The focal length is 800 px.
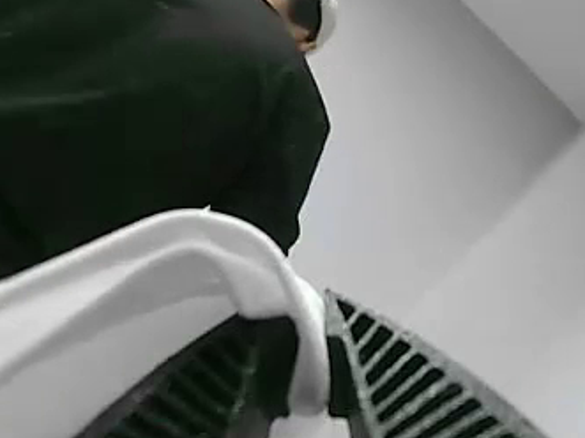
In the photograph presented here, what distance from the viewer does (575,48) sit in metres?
1.648

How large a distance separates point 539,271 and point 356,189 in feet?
1.416

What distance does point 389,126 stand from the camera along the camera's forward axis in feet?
5.817

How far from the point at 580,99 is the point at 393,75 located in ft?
1.411

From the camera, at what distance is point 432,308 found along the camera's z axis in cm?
153.1

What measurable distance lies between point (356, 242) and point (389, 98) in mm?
345

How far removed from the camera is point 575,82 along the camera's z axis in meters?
1.731

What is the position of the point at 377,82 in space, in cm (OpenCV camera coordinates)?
(19.1, -31.0, 179.0)

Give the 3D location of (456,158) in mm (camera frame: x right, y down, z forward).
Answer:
(369, -136, 1776)

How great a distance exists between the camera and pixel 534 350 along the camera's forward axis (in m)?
1.473

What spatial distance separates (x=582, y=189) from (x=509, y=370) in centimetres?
40.5

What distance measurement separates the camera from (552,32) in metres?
1.668

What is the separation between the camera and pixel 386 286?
1688 mm

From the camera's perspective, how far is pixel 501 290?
1.522 metres

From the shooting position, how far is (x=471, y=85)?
5.938ft

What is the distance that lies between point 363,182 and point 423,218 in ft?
0.502

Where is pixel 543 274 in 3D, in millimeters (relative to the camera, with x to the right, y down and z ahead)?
(485, 109, 1525)
